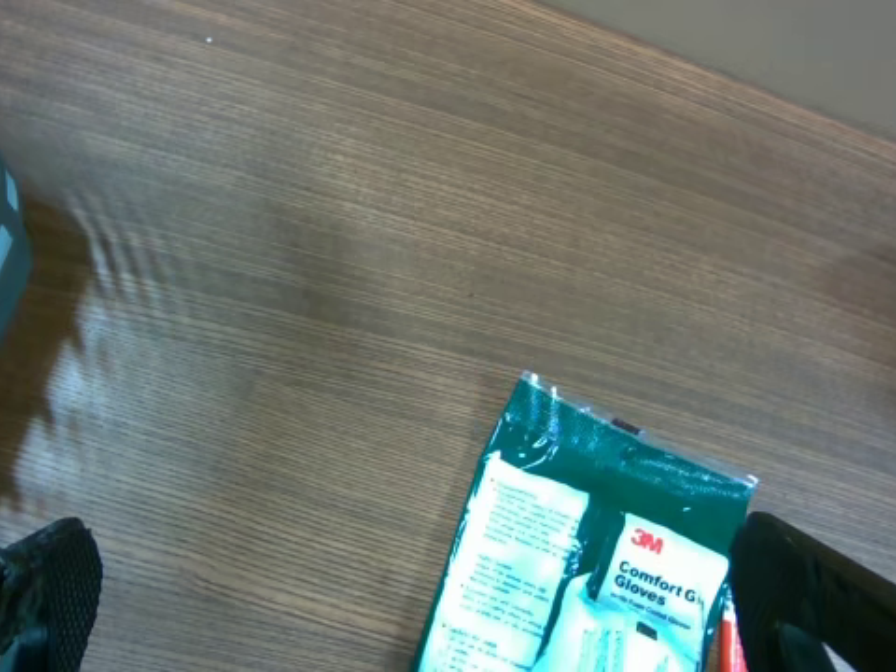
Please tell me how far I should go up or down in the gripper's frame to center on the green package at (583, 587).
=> 156 mm down.
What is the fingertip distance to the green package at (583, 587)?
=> About 218 mm.
